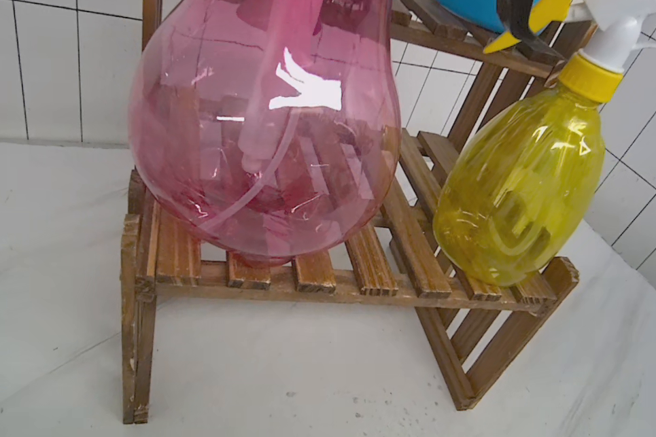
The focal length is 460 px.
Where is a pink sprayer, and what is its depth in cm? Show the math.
Pixel: (265, 101)
Edges: (156, 31), (388, 44)
Apparent span = sqrt((388 - 156)**2 + (44 - 31)**2) = 232 px
True span ~ 10.7 cm
Distance = focal length * true span / apparent span = 460 * 10.7 / 232 = 21.2 cm
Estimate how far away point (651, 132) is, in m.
0.699
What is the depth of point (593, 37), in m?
0.249
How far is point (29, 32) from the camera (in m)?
0.457
